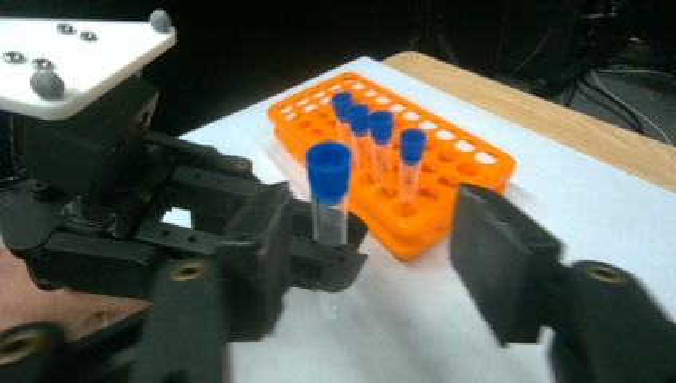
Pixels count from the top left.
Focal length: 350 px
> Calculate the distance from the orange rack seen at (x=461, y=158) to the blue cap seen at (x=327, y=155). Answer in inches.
roughly 7.9 in
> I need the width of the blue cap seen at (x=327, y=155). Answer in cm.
roughly 1.3 cm
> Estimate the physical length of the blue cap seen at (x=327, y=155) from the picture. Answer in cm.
roughly 2.2 cm
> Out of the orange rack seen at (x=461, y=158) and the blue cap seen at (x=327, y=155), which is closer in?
the blue cap
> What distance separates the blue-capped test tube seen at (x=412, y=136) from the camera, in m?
roughly 0.211 m
